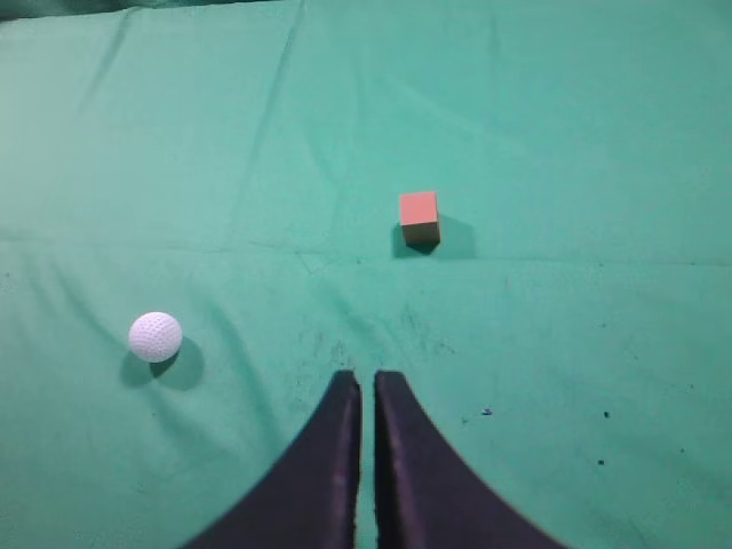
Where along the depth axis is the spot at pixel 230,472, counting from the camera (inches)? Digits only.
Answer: 16.1
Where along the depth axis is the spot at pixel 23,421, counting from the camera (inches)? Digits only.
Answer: 18.6
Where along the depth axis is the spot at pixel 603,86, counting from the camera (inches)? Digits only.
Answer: 20.9
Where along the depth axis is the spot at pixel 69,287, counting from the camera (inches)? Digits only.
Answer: 21.4
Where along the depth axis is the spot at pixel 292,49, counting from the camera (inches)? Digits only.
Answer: 26.3
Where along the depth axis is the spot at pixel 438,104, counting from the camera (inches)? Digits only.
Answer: 22.3
